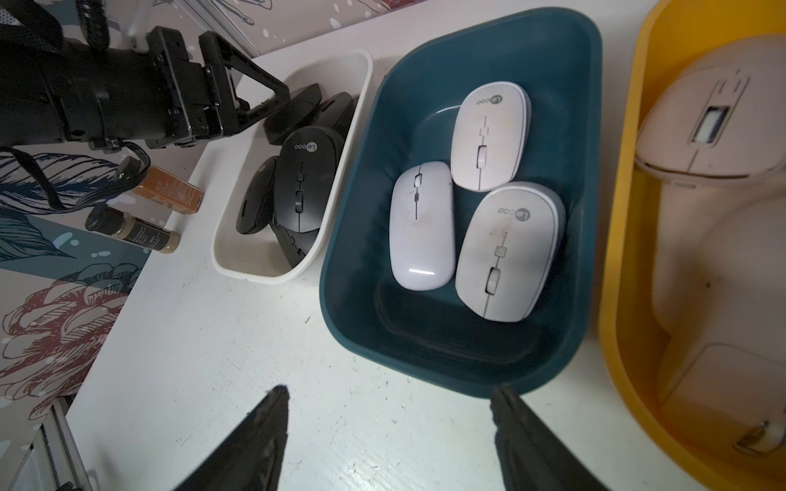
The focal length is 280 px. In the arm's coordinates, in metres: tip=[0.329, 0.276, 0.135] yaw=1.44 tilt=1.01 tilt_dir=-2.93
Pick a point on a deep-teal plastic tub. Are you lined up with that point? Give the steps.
Deep-teal plastic tub: pixel (416, 331)
Spot straight below the gripper: (475, 395)
Error right in the image ≈ -0.040 m
Error up in the image ≈ 0.042 m
Image right, in the arm's axes = (cos(yaw), sin(yaw)) = (cos(1.44), sin(1.44)) = (0.130, 0.991)
Image up, in the arm's axes = (-sin(yaw), cos(yaw)) = (-0.991, 0.130)
Move = error right × image right + error up × image up = -0.040 × (0.130, 0.991) + 0.042 × (-0.991, 0.130) = (-0.047, -0.034) m
Goal = tip + move = (0.329, 0.276) + (-0.047, -0.034) = (0.282, 0.242) m
Distance to move = √((-0.047)² + (-0.034)²) = 0.058 m
Lined up (within 0.02 m)? 0.058 ≥ 0.02, so no
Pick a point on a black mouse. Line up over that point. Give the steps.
Black mouse: pixel (312, 147)
Spot straight below the gripper: (475, 395)
Error right in the image ≈ -0.100 m
Error up in the image ≈ 0.182 m
Image right, in the arm's axes = (cos(yaw), sin(yaw)) = (cos(1.44), sin(1.44)) = (0.130, 0.991)
Image up, in the arm's axes = (-sin(yaw), cos(yaw)) = (-0.991, 0.130)
Move = error right × image right + error up × image up = -0.100 × (0.130, 0.991) + 0.182 × (-0.991, 0.130) = (-0.193, -0.075) m
Goal = tip + move = (0.329, 0.276) + (-0.193, -0.075) = (0.136, 0.201) m
Distance to move = √((-0.193)² + (-0.075)²) = 0.207 m
Lined up before moving (within 0.02 m)? 0.207 ≥ 0.02, so no
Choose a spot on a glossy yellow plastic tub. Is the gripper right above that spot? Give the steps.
Glossy yellow plastic tub: pixel (686, 28)
Spot straight below the gripper: (475, 395)
Error right in the image ≈ 0.160 m
Error up in the image ≈ 0.185 m
Image right, in the arm's axes = (cos(yaw), sin(yaw)) = (cos(1.44), sin(1.44)) = (0.130, 0.991)
Image up, in the arm's axes = (-sin(yaw), cos(yaw)) = (-0.991, 0.130)
Move = error right × image right + error up × image up = 0.160 × (0.130, 0.991) + 0.185 × (-0.991, 0.130) = (-0.163, 0.183) m
Goal = tip + move = (0.329, 0.276) + (-0.163, 0.183) = (0.166, 0.459) m
Distance to move = √((-0.163)² + 0.183²) = 0.245 m
Lined up (within 0.02 m)? 0.245 ≥ 0.02, so no
